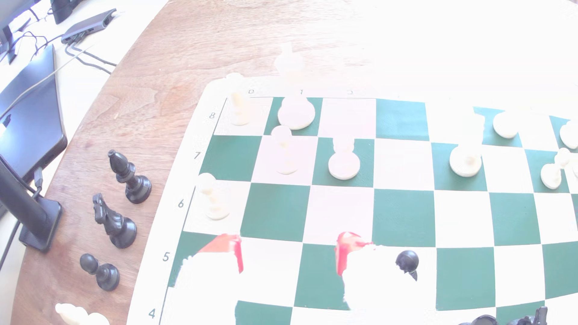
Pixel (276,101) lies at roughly 268 mm from the camera.
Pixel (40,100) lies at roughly 324 mm from the camera.
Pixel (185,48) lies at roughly 331 mm from the camera.
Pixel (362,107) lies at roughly 255 mm from the camera.
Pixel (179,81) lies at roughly 299 mm from the camera.
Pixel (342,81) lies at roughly 274 mm from the camera.
